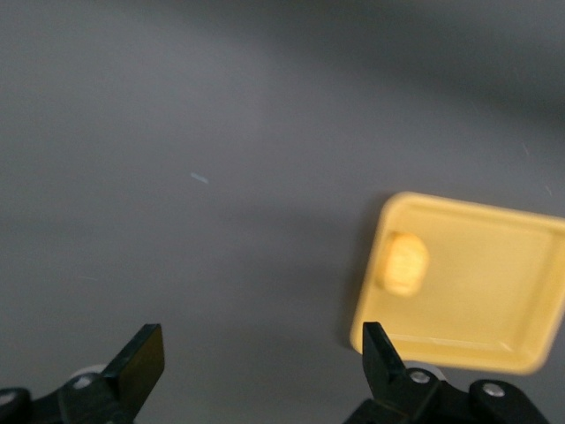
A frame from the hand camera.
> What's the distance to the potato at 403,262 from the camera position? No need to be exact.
It's 49 cm away.
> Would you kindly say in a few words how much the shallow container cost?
The photo can't tell me that.
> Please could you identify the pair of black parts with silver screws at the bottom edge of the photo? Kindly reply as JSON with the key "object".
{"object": "gripper fingers"}
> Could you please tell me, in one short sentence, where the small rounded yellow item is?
It is in the yellow tray, near the tray's left side.
